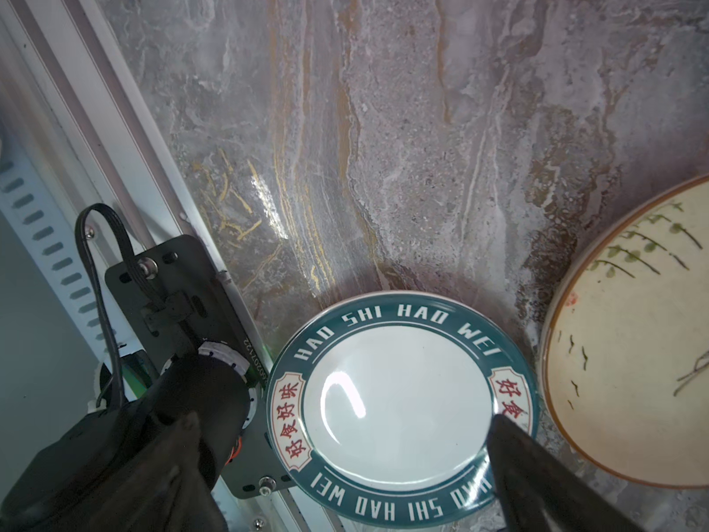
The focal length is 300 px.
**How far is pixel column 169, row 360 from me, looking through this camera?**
roughly 7.6 inches

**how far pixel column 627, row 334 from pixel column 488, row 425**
roughly 4.0 inches

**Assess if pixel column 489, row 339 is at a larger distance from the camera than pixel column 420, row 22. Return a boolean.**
true

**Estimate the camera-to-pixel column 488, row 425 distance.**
roughly 8.6 inches

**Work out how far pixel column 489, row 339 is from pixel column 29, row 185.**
roughly 12.1 inches

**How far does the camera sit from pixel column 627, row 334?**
roughly 7.5 inches

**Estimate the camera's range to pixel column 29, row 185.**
roughly 7.3 inches

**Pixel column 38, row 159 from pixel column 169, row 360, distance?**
roughly 5.7 inches

